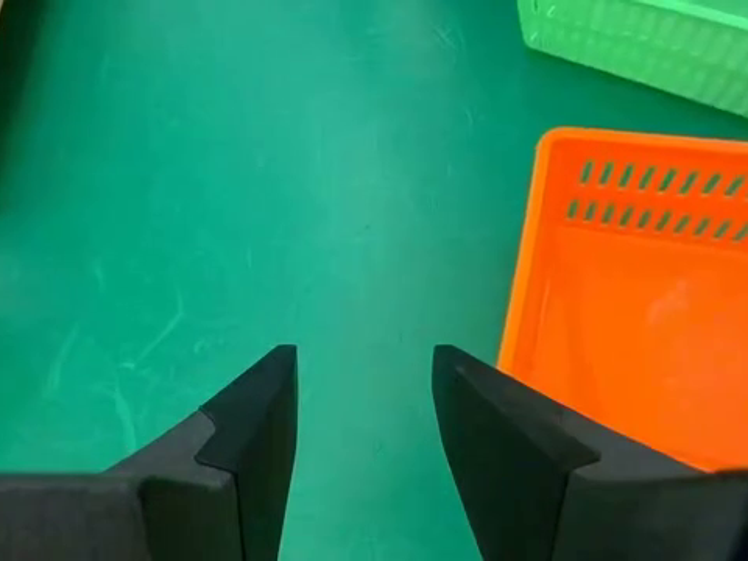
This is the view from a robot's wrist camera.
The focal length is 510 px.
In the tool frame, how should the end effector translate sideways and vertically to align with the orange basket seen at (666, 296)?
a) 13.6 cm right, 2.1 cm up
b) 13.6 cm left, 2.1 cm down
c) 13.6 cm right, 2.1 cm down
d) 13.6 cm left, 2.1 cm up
c)
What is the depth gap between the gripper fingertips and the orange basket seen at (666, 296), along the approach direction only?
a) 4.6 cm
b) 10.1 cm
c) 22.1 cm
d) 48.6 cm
b)
